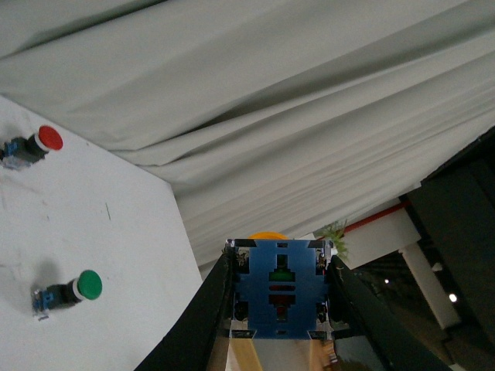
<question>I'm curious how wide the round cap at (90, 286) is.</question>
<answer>3.0 cm</answer>
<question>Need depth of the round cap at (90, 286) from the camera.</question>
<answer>38.1 cm</answer>
